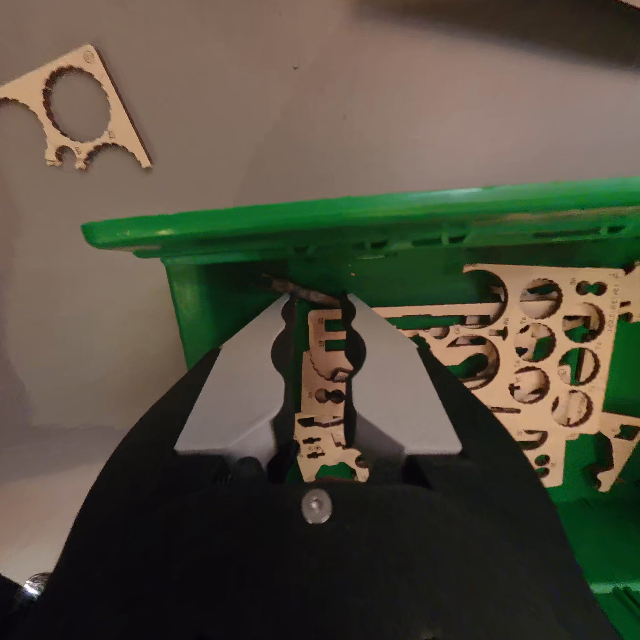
- Estimate how far from the lens the surface at 73,191 is. [m]
- around 0.144 m
- Which object has the greater depth, the surface at 393,321 or the surface at 188,297?
- the surface at 393,321
- What's nearer the camera in this picture, the surface at 406,96 or the surface at 216,636?
- the surface at 216,636
